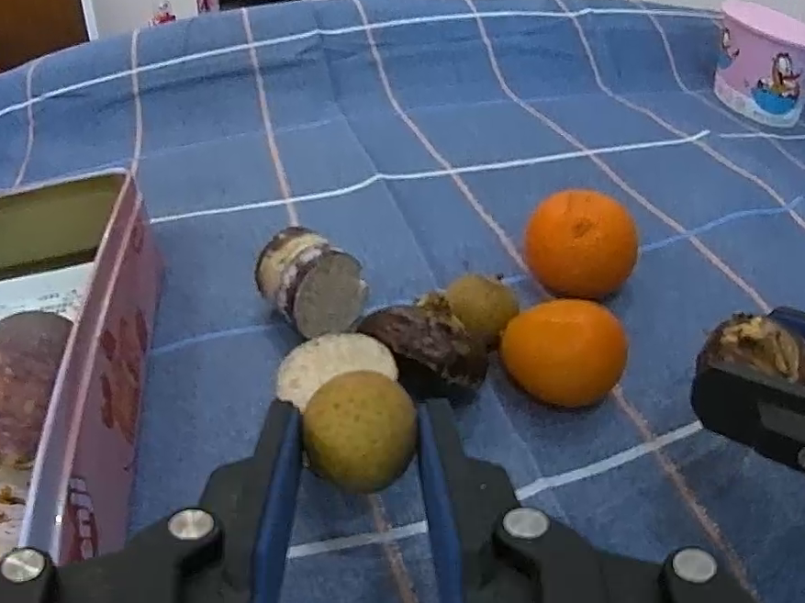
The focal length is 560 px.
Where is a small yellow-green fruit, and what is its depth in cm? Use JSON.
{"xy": [361, 417], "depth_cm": 11.1}
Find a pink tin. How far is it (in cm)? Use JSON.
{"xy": [768, 64], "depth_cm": 33.5}
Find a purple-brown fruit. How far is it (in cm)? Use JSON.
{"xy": [18, 359], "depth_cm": 13.5}
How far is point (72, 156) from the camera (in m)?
0.349
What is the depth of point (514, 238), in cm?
24.7
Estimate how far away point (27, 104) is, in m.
0.366
